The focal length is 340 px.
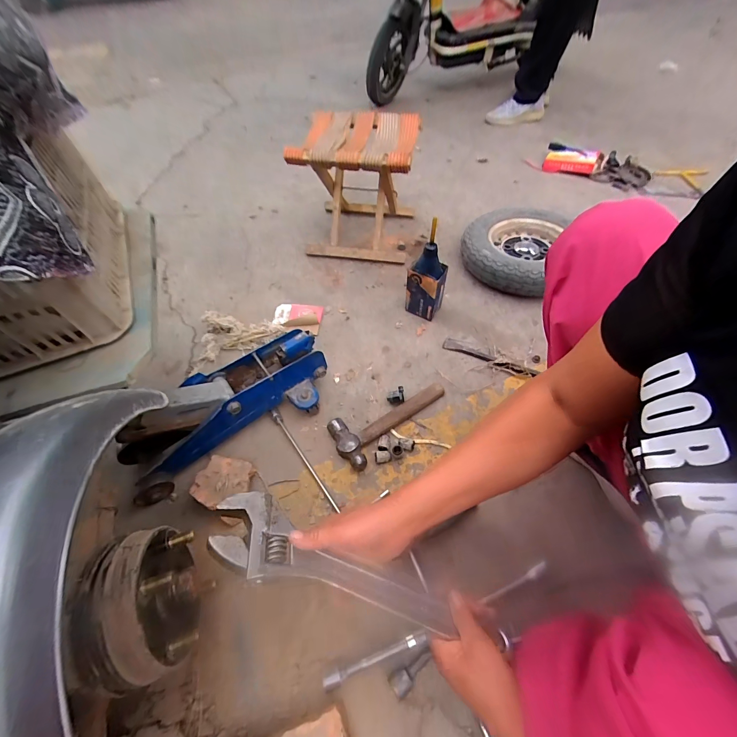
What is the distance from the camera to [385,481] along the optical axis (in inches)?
23.89

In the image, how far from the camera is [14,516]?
0.201 m

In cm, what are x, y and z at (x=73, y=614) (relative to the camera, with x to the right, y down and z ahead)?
(-26.1, 21.8, 29.7)

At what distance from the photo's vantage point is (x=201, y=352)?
0.785 metres

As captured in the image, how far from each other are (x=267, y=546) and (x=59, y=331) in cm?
35.2

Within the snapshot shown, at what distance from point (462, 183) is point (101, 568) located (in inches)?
54.43

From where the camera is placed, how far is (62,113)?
38.3 cm

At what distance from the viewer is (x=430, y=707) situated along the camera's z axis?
444 millimetres

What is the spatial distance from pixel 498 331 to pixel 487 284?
0.134 meters

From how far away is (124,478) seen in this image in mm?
607

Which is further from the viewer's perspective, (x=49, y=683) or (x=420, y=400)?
(x=420, y=400)

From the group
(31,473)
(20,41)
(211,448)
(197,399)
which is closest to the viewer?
(31,473)

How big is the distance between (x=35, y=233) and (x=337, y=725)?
0.597 m

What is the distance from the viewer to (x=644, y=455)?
23.1cm

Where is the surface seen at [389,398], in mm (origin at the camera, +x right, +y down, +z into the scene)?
(42, 62, 688)

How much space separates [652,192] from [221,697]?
1697 mm

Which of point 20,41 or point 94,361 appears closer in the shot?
point 20,41

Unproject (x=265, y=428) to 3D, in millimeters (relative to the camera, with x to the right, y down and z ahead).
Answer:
(-204, 119, 665)

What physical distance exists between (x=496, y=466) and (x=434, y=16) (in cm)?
245.9

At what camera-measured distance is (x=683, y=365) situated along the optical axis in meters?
0.217

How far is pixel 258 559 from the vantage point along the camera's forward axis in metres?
0.350

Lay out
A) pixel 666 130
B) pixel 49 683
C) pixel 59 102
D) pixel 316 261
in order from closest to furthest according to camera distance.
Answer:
pixel 49 683 < pixel 59 102 < pixel 316 261 < pixel 666 130

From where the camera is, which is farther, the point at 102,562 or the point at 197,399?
the point at 197,399
